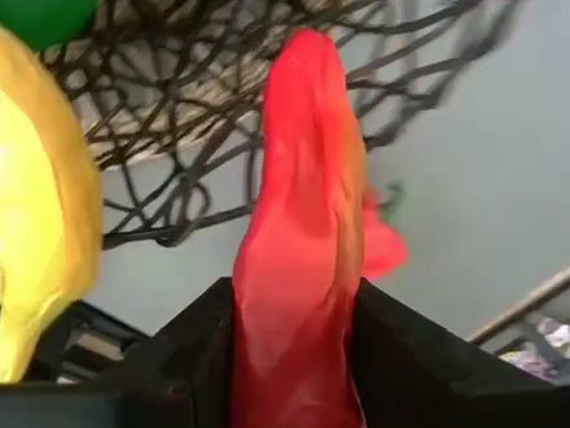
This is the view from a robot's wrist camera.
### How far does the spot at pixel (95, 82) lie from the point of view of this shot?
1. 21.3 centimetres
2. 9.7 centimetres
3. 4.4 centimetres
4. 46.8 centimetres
1

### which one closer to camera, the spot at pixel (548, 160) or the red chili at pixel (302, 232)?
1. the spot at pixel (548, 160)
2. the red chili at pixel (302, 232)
2

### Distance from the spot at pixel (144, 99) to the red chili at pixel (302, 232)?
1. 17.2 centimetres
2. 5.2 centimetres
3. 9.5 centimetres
1

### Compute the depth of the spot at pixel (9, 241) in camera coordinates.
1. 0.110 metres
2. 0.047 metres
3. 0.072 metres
1

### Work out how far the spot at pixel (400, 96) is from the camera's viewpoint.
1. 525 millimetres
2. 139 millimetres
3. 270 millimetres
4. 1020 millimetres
3

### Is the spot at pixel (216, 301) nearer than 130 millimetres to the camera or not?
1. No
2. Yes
2

